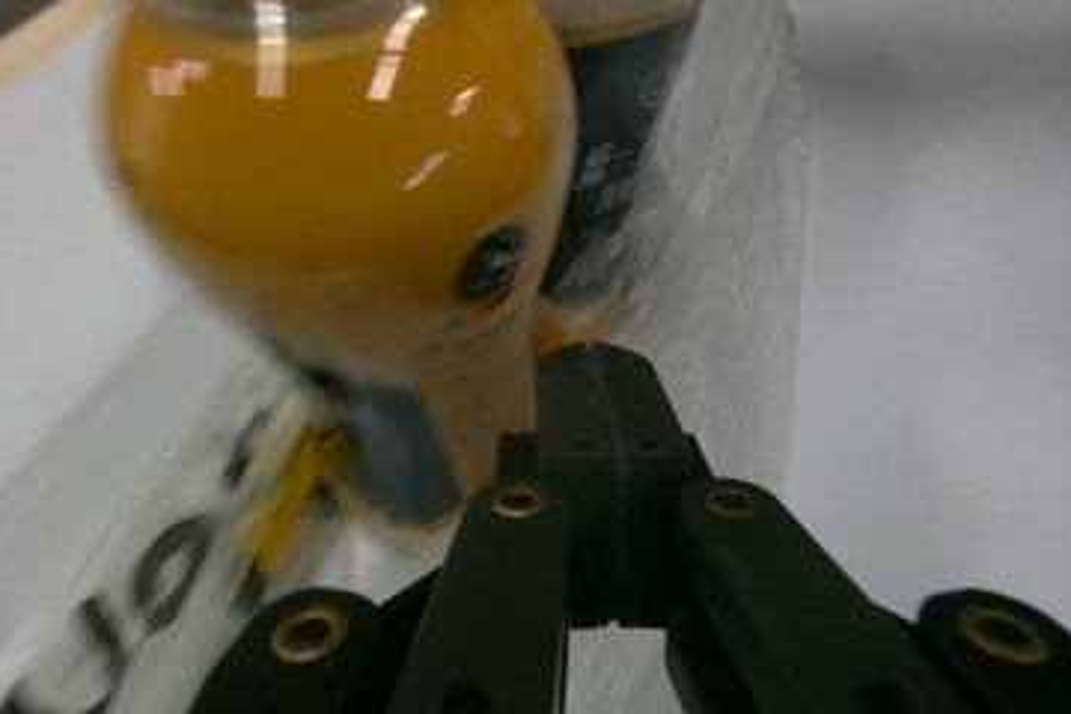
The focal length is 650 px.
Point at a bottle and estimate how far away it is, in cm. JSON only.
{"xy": [340, 132], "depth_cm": 7.0}
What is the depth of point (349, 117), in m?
0.070
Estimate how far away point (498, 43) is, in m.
0.078
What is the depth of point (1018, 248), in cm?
22.6
